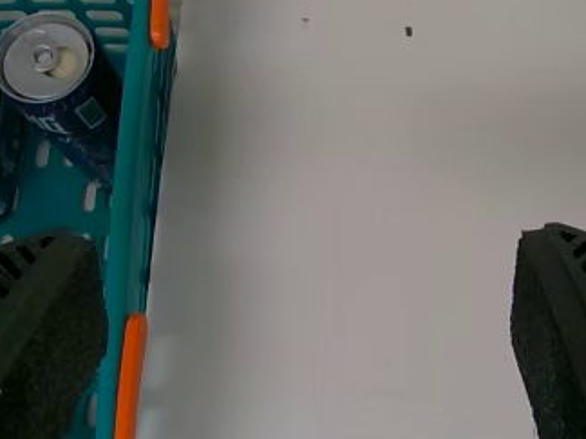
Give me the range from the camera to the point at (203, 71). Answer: 0.39 m or so.
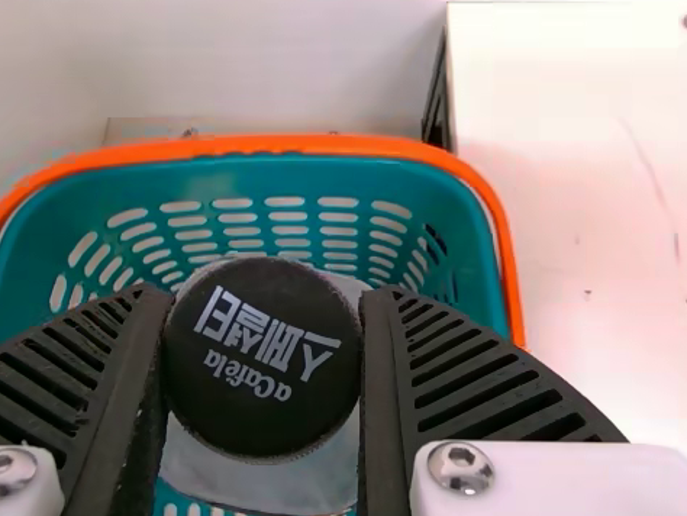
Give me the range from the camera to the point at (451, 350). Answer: 0.10 m or so.
